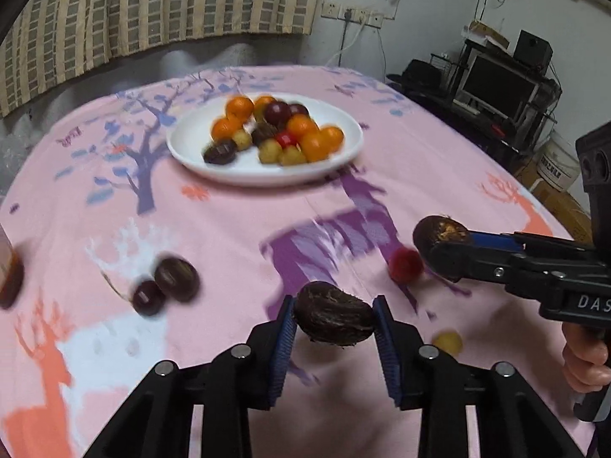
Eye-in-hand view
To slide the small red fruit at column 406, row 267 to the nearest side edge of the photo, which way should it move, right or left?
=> right
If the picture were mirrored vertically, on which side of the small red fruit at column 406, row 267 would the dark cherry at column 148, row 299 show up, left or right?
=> left
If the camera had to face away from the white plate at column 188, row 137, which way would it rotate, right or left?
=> right
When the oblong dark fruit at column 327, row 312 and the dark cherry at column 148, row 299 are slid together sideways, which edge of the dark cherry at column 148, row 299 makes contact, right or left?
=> right
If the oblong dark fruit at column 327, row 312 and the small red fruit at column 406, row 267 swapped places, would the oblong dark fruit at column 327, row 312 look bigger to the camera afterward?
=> no
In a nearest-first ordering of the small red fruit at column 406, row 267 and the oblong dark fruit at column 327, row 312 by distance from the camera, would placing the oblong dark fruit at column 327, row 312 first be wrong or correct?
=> correct
